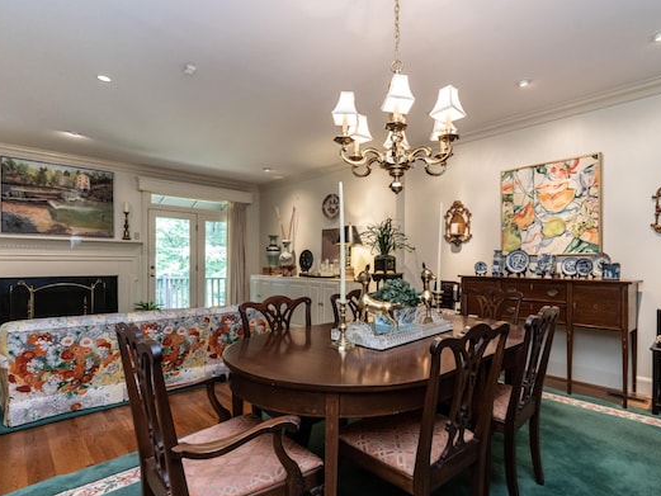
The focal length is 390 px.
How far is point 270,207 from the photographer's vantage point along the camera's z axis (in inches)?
291

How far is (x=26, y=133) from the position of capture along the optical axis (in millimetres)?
4699

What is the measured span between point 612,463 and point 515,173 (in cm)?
265

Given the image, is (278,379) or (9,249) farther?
(9,249)

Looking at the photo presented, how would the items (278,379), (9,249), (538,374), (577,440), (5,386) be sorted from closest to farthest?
1. (278,379)
2. (538,374)
3. (577,440)
4. (5,386)
5. (9,249)

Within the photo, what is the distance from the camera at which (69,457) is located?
237cm

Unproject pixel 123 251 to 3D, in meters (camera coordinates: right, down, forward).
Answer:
(-3.13, 0.06, 6.05)

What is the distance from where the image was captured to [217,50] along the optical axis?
8.91 ft

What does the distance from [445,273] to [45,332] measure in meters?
3.74

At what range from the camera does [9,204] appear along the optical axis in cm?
523

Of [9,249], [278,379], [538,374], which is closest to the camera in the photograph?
[278,379]

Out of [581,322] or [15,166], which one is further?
[15,166]

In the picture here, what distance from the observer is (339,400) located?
136 cm

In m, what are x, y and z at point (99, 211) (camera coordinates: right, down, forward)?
(-3.37, -0.54, 5.86)

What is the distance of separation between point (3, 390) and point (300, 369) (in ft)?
8.79

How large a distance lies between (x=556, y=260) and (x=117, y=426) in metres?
3.86

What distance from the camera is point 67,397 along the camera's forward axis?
2.96 meters

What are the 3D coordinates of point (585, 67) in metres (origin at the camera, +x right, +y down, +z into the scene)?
(1.92, -1.35, 2.79)

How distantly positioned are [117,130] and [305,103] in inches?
92.1

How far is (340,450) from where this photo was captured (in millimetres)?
1610

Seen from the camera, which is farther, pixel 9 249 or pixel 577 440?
pixel 9 249

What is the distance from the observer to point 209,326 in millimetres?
3453

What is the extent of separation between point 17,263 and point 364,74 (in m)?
5.14
